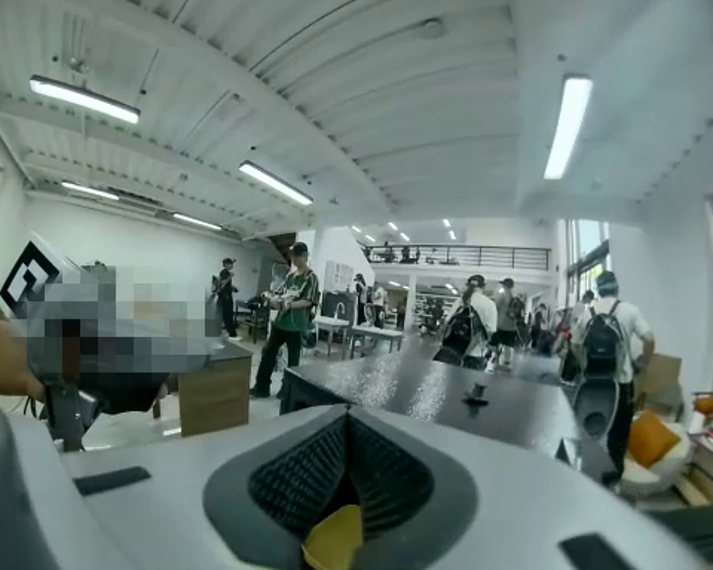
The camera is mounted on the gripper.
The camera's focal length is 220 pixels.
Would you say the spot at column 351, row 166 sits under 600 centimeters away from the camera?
yes
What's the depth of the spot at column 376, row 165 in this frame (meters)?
Roughly 2.601 meters.
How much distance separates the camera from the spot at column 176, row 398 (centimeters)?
Close to 142.4 centimeters.
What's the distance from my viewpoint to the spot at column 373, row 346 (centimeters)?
I'd estimate 341.0 centimeters.
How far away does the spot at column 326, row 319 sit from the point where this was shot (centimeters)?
The depth is 393.7 centimeters.
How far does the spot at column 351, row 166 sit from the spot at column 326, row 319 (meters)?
Straight line: 2.509 meters.
